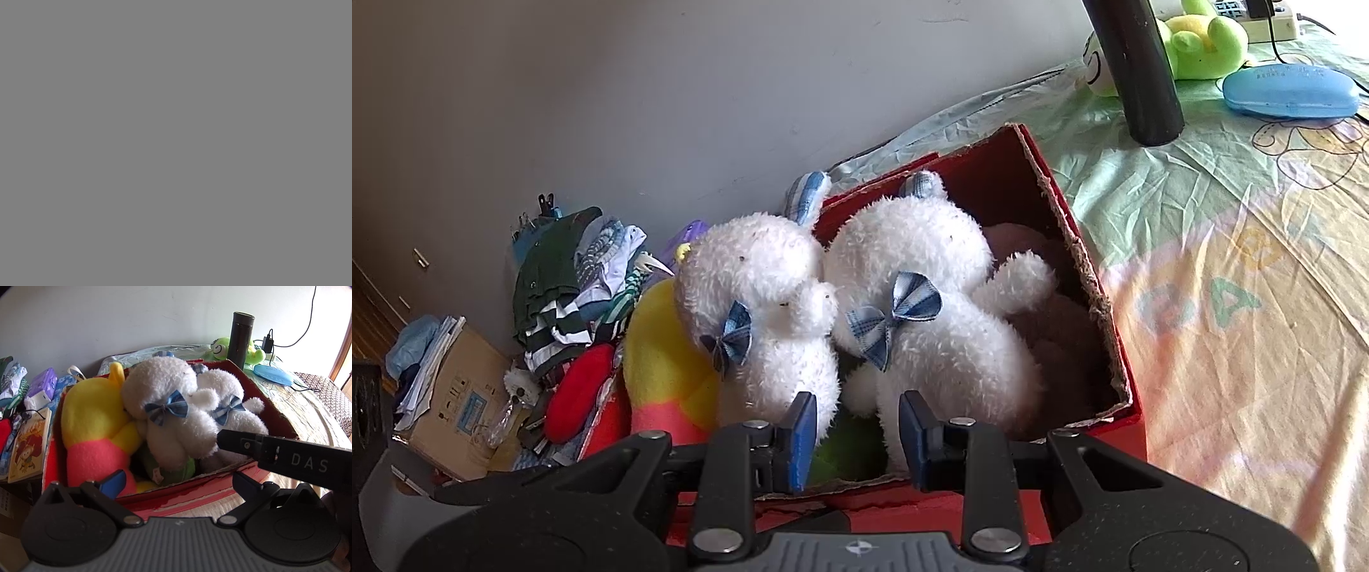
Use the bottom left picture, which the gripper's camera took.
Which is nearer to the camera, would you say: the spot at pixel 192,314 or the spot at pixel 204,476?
The spot at pixel 204,476
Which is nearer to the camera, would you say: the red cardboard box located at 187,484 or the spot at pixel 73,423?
The red cardboard box located at 187,484
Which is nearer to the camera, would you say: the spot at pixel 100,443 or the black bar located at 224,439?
The black bar located at 224,439
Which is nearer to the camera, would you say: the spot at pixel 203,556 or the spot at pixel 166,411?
The spot at pixel 203,556
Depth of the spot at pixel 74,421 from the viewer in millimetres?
153 mm
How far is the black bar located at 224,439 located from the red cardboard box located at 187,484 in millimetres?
48 mm
